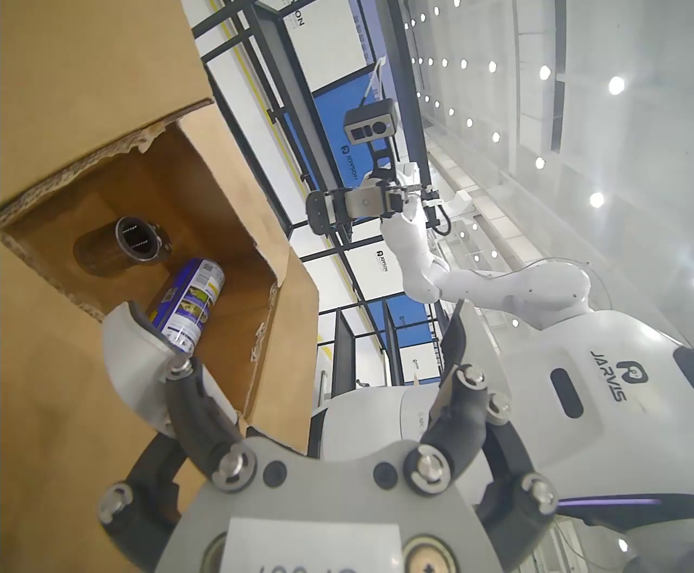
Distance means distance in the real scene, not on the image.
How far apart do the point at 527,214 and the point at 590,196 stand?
108.1 cm

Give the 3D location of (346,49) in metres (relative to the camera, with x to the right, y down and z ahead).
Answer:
(0.134, -2.119, 2.173)

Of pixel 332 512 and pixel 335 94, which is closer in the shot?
pixel 332 512

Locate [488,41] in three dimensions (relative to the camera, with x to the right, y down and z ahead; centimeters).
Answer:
(268.4, -427.2, 407.6)

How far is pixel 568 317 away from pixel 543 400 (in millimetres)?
193

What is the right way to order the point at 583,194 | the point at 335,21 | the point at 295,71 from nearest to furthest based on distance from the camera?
1. the point at 295,71
2. the point at 335,21
3. the point at 583,194

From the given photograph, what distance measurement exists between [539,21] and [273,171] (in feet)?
14.56

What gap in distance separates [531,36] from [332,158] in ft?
16.24

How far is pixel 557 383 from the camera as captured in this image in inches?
13.67

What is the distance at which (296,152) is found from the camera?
2.91 m

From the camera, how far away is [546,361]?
1.227 feet

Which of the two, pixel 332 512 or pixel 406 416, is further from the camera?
pixel 406 416

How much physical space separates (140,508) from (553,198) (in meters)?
6.08

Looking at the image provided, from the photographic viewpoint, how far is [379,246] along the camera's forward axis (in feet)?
11.06

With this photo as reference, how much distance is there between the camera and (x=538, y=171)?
4.42m

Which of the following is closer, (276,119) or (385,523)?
(385,523)

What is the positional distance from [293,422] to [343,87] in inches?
115.44

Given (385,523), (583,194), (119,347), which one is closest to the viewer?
(385,523)

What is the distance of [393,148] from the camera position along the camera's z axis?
1.256 ft

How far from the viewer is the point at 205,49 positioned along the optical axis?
1798mm

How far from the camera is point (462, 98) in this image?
5191 mm

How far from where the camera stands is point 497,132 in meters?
4.84

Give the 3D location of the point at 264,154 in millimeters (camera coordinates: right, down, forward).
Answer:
(-666, -1367, 2562)
